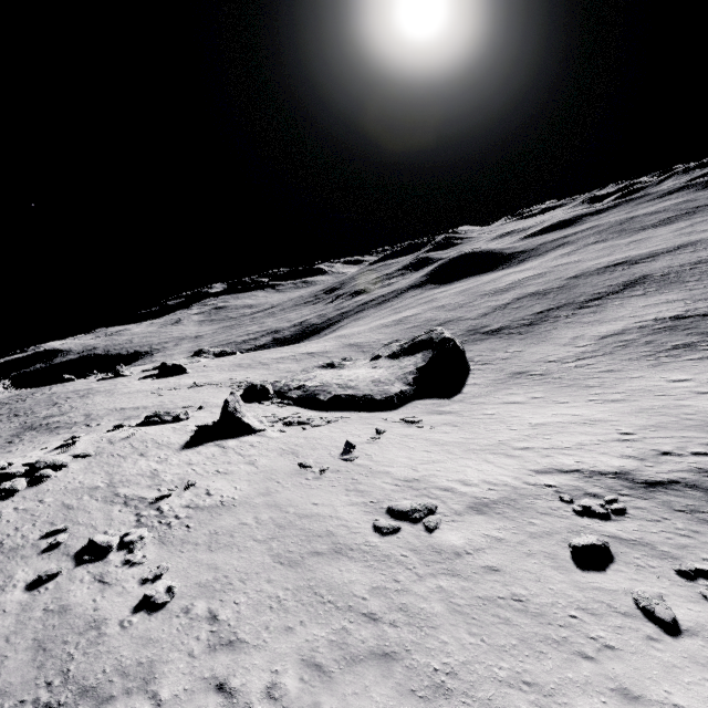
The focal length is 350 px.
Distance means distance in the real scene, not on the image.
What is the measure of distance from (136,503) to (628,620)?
60.8 ft

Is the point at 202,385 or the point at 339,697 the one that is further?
the point at 202,385

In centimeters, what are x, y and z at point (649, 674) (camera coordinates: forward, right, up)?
(801, 669, -724)

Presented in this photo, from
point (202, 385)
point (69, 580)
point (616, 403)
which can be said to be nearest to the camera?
point (69, 580)

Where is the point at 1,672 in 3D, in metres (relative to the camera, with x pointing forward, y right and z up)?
(9.09, -9.05, -8.17)

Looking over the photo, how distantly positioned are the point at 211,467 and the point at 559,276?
84.3 m

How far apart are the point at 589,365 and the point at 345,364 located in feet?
100

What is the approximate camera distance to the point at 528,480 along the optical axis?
17.0 metres

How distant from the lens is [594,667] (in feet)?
27.0

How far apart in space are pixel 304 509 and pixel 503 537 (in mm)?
8058

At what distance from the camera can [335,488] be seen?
17172mm

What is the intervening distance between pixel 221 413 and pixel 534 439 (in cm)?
2100

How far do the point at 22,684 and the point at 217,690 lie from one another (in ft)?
16.5

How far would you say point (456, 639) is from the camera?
912 cm

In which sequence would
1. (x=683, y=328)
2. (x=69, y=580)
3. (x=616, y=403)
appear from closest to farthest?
(x=69, y=580) < (x=616, y=403) < (x=683, y=328)

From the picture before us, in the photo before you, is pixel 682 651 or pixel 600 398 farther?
pixel 600 398

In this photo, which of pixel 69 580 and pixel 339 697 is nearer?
pixel 339 697

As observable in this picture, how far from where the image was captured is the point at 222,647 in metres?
9.38

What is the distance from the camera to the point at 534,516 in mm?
14141

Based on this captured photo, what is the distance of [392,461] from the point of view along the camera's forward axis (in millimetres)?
19969

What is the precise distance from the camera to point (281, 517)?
1500 cm

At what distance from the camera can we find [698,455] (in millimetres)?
17016

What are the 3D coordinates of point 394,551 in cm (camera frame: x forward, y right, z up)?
(1256, 143, -701)
